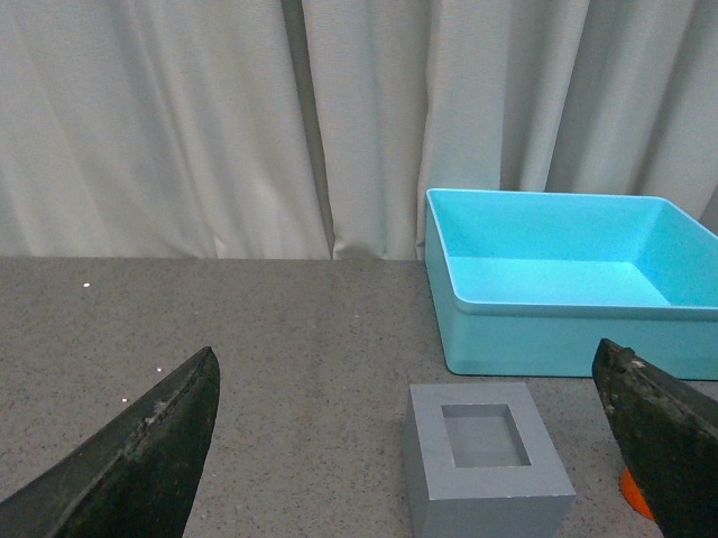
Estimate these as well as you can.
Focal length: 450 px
Distance of the spot at pixel (357, 407) from the lens?
Relative to the camera, the spot at pixel (357, 407) sits at a depth of 0.415 meters.
If you measured straight from the spot at pixel (351, 442) to the spot at pixel (357, 407) with a ruler, what would you get?
The spot at pixel (351, 442) and the spot at pixel (357, 407) are 0.038 meters apart.
Need depth of the spot at pixel (24, 247) from the camera.
Measured from the camera, the spot at pixel (24, 247) is 0.610 meters away.
the depth at the spot at pixel (351, 442)?
The estimated depth of the spot at pixel (351, 442) from the camera is 0.384 meters.
the spot at pixel (532, 489) vs the spot at pixel (181, 192), which is further away
Of the spot at pixel (532, 489) and the spot at pixel (181, 192), the camera is farther from the spot at pixel (181, 192).
How much is the distance from the spot at pixel (532, 489) to the spot at pixel (600, 240)?
The spot at pixel (532, 489) and the spot at pixel (600, 240) sit about 0.454 meters from each other.
